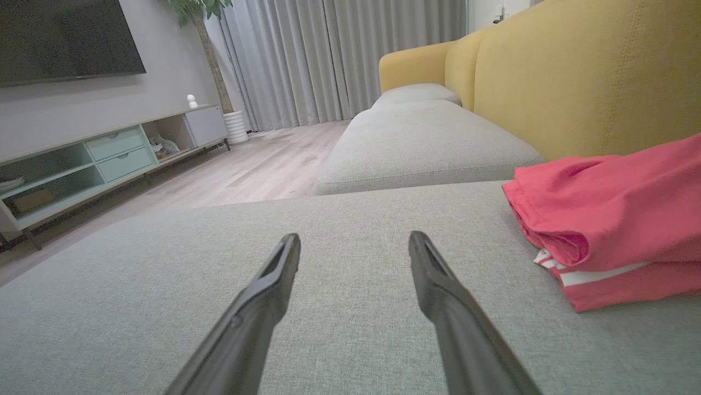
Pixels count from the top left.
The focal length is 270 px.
How far back from the lens is the point at (348, 245)? Round it. 30 centimeters, roughly.
Which is nearer in depth, the point at (562, 39) or the point at (304, 306)? The point at (304, 306), I think.
Compared with the point at (398, 14), is the point at (164, 290) farther from the camera? No.
Could you estimate how far the point at (410, 157) is from the camera? Round it. The depth is 64 centimeters.
